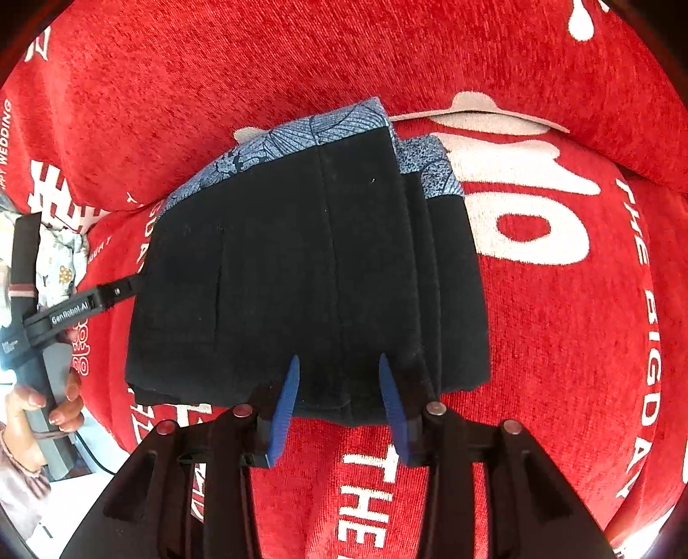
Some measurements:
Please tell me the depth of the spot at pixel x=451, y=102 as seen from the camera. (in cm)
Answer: 16.3
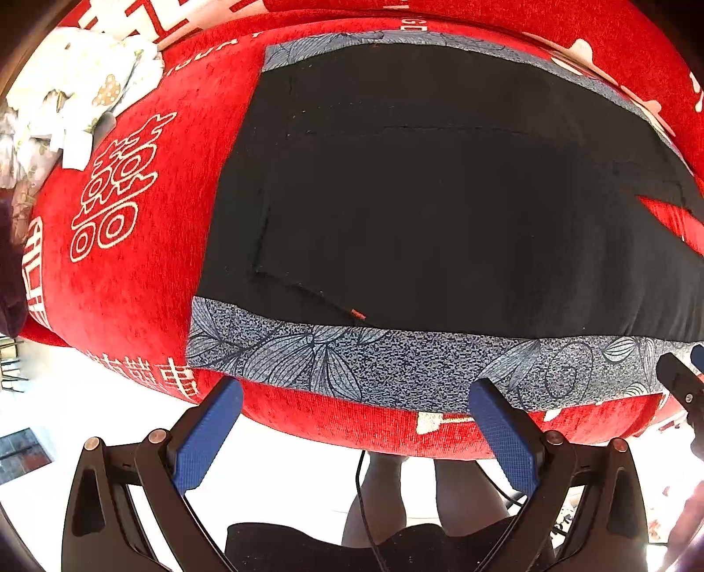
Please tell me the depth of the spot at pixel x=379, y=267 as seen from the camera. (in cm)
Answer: 15.0
